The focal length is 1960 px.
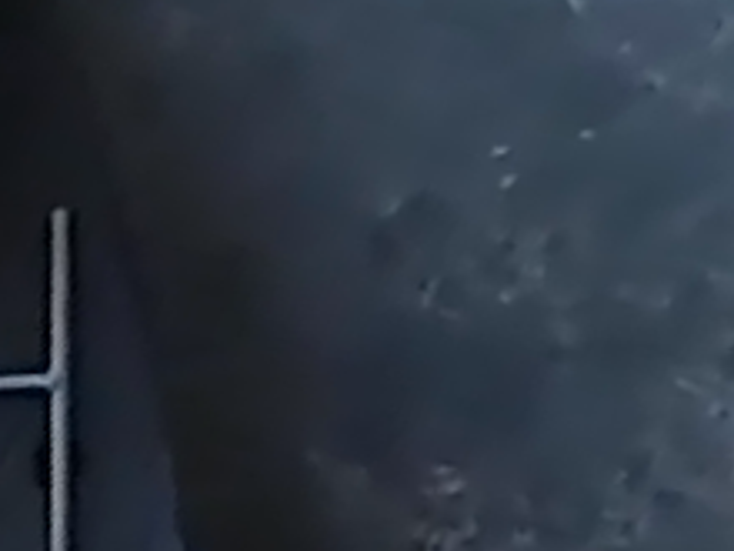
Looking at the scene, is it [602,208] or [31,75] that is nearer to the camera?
[31,75]

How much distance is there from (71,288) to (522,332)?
40.4cm

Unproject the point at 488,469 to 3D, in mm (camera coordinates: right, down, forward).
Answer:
(85, 135, 1378)

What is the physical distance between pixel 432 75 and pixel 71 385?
0.49 meters

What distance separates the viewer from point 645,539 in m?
1.34

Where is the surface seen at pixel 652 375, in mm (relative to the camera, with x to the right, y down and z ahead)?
(203, 71, 1390)

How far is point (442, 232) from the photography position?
1450 millimetres

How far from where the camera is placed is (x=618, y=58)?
148.2cm

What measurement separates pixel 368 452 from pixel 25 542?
33.9cm

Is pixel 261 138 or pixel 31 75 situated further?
pixel 261 138

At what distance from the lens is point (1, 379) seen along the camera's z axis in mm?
1127

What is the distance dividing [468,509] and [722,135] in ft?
1.13

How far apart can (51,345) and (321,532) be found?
0.31 m

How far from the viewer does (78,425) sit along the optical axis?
110.9 cm

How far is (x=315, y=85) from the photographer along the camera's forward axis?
4.989 ft

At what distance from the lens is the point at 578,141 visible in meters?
1.48

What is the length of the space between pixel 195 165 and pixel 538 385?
0.30 metres

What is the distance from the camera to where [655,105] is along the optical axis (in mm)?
1469

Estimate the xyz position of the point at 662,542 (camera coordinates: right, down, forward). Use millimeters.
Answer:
(202, 183, 1345)

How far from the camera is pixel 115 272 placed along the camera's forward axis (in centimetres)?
113.5
